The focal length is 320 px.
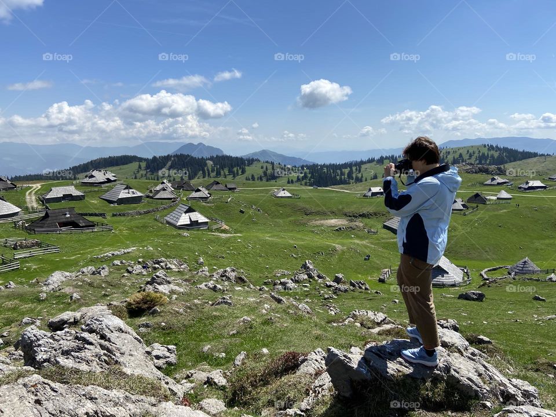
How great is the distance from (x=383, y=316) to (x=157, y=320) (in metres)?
13.5

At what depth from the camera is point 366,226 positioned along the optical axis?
79250mm

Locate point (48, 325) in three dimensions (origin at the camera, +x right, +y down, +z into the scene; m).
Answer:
(-10.74, 5.50, 14.87)

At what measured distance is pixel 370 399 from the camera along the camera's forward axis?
23.5 feet

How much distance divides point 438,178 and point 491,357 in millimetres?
10514

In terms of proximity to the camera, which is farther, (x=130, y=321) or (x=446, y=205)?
(x=130, y=321)

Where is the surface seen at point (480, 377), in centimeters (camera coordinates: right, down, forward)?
(535, 448, 839)

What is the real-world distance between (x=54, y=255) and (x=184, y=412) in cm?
3983

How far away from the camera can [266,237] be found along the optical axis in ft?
187

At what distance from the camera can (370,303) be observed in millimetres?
28656

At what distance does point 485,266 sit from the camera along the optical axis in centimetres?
5844

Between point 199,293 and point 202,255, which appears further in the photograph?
point 202,255

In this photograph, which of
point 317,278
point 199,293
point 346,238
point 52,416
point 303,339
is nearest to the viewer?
point 52,416

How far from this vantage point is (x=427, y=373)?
773cm

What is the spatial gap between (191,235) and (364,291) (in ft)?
99.3

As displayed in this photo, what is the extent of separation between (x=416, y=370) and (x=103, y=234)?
2109 inches

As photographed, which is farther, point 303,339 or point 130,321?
point 130,321

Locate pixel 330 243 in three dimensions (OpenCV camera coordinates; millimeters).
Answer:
(9647, 6379, 57750)

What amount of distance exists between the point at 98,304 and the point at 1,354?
6079mm

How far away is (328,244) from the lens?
56.2 meters

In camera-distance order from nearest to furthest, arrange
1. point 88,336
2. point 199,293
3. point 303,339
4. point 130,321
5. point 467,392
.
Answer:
point 467,392 < point 88,336 < point 303,339 < point 130,321 < point 199,293

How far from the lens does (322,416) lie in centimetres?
726

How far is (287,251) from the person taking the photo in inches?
1953
